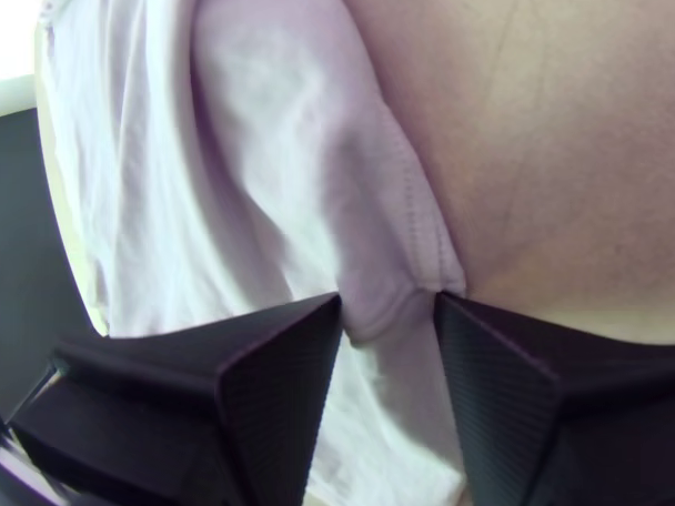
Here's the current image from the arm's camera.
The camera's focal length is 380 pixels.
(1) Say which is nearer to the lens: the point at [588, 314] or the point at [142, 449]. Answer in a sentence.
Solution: The nearer one is the point at [142, 449].
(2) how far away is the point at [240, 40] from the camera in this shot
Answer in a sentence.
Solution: It's roughly 10.4 cm from the lens.
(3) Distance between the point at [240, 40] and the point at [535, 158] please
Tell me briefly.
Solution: approx 9.4 cm
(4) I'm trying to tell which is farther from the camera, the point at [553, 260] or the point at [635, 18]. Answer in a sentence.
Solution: The farther one is the point at [553, 260].
